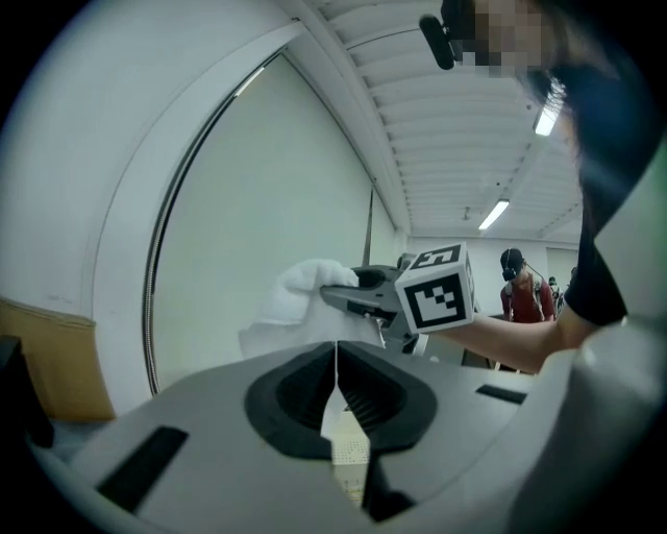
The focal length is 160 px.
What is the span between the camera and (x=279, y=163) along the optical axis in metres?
0.686

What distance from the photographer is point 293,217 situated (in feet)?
2.639

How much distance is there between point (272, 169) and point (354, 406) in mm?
844

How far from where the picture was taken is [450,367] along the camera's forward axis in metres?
0.061

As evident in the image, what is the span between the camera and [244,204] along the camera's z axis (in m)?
0.549

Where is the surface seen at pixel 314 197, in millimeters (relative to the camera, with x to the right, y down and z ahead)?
(-130, -426, 954)

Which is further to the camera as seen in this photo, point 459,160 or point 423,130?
point 459,160

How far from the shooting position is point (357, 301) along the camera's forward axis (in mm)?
190

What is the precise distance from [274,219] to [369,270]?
1.981 ft

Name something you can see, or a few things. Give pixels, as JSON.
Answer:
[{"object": "towel", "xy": [303, 296]}]

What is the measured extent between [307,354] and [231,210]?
2.002 feet

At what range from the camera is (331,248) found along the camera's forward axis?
116.8 centimetres

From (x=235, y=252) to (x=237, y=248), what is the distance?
18mm

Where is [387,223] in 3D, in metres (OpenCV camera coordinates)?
(0.951, -0.733, 2.713)

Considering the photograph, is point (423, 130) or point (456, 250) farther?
point (423, 130)

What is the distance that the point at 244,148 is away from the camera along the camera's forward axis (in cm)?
50.6

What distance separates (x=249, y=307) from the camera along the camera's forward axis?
593mm

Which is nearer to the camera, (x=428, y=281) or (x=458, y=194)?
(x=428, y=281)
